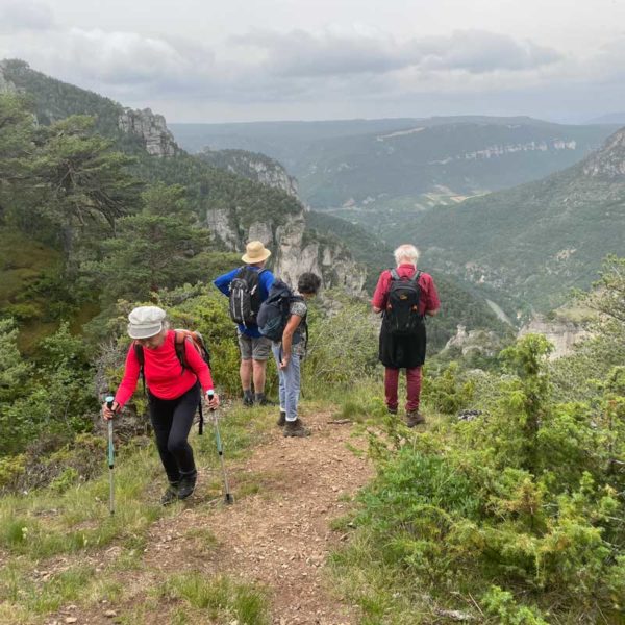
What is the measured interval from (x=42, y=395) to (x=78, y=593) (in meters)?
13.0

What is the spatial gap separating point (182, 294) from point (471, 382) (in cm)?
758

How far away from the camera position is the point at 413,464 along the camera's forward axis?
11.8ft

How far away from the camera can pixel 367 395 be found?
25.5 feet

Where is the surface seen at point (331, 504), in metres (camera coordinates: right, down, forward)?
(0.17, 1.73, 4.66)

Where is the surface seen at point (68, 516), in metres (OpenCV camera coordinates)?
(-2.18, 1.82, 4.61)

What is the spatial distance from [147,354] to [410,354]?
117 inches

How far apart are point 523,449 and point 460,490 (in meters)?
0.50

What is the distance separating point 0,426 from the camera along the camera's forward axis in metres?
14.2

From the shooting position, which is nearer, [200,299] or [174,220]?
[200,299]

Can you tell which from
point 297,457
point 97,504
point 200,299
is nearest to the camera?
point 97,504

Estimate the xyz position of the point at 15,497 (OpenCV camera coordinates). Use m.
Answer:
(-3.16, 1.96, 5.48)

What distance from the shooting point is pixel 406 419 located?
21.6ft

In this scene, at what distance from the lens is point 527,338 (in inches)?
133

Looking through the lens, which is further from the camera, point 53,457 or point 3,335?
point 3,335

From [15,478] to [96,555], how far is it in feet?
10.3

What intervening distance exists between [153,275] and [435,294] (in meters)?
19.0

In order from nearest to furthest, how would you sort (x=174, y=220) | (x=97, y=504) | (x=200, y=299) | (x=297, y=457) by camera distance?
(x=97, y=504)
(x=297, y=457)
(x=200, y=299)
(x=174, y=220)

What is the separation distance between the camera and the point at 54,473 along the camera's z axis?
248 inches

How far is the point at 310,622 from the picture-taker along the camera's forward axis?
319 centimetres

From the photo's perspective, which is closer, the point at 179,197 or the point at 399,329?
the point at 399,329

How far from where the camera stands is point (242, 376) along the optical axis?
24.1 ft

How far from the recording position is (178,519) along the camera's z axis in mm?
4543
